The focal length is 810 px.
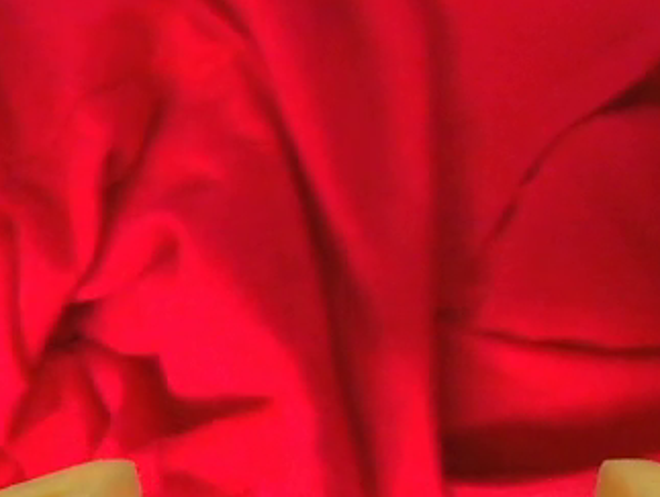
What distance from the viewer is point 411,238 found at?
18.2cm

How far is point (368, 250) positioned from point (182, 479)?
62mm

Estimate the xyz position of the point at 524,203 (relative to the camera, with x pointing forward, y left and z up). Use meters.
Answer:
(0.181, -0.044, 0.010)

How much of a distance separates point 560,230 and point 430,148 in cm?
3.5

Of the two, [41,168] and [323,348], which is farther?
[41,168]

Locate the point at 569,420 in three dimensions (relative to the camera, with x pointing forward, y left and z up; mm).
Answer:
(180, -54, -38)

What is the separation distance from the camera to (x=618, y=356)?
177 mm

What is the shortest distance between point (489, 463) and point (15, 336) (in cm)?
11.3

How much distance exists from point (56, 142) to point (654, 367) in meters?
0.146

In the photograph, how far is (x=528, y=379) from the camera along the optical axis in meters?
0.183

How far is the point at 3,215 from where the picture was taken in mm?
188

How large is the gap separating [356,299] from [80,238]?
0.066 meters

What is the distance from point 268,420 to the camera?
16.8 centimetres

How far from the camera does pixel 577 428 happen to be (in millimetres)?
180

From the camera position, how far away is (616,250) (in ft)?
0.570

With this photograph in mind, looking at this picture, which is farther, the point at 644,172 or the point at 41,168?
the point at 41,168

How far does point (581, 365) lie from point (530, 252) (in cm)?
2.7

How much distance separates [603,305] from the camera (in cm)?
17.6

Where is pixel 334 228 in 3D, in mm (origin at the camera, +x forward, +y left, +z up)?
(181, -1, 5)

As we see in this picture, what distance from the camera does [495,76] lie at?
0.621 ft
